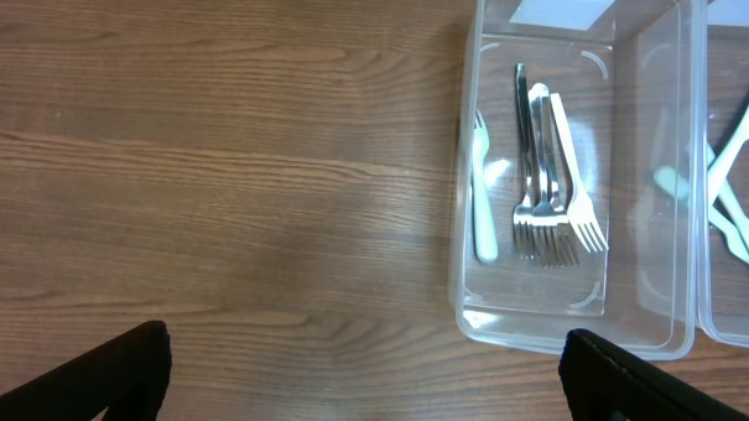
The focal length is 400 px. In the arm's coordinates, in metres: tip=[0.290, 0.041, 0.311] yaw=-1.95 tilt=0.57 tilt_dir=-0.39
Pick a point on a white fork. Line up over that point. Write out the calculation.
White fork: at (584, 224)
Going straight down, the gripper lands at: (365, 267)
Error right in the picture ≈ 0.223 m
Error up in the picture ≈ 0.044 m
Picture right, in the arm's axes = (cos(yaw), sin(yaw)) = (cos(-1.95), sin(-1.95)) = (-0.370, -0.929)
Picture up, in the arm's axes = (-sin(yaw), cos(yaw)) = (0.929, -0.370)
Move = error right * picture right + error up * picture up = 0.223 * (-0.370, -0.929) + 0.044 * (0.929, -0.370) = (-0.042, -0.223) m
Goal = tip + move = (0.290, 0.041) + (-0.042, -0.223) = (0.248, -0.182) m
Length of the move = sqrt((-0.042)^2 + (-0.223)^2) = 0.227 m
Lined up before the move (within 0.02 m)? 0.227 >= 0.02, so no
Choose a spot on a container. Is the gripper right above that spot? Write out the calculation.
Container: at (602, 31)
Going straight down, the gripper lands at: (365, 267)
Error right in the picture ≈ 0.243 m
Error up in the picture ≈ 0.242 m
Picture right, in the arm's axes = (cos(yaw), sin(yaw)) = (cos(-1.95), sin(-1.95)) = (-0.370, -0.929)
Picture up, in the arm's axes = (-sin(yaw), cos(yaw)) = (0.929, -0.370)
Move = error right * picture right + error up * picture up = 0.243 * (-0.370, -0.929) + 0.242 * (0.929, -0.370) = (0.135, -0.315) m
Goal = tip + move = (0.290, 0.041) + (0.135, -0.315) = (0.425, -0.274) m
Length of the move = sqrt(0.135^2 + (-0.315)^2) = 0.343 m
Lined up (within 0.02 m)? 0.343 >= 0.02, so no
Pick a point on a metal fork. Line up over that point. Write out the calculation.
Metal fork: at (521, 214)
Going straight down, the gripper lands at: (365, 267)
Error right in the picture ≈ 0.159 m
Error up in the picture ≈ 0.054 m
Picture right, in the arm's axes = (cos(yaw), sin(yaw)) = (cos(-1.95), sin(-1.95)) = (-0.370, -0.929)
Picture up, in the arm's axes = (-sin(yaw), cos(yaw)) = (0.929, -0.370)
Move = error right * picture right + error up * picture up = 0.159 * (-0.370, -0.929) + 0.054 * (0.929, -0.370) = (-0.009, -0.168) m
Goal = tip + move = (0.290, 0.041) + (-0.009, -0.168) = (0.281, -0.127) m
Length of the move = sqrt((-0.009)^2 + (-0.168)^2) = 0.168 m
Lined up before the move (within 0.02 m)? 0.168 >= 0.02, so no
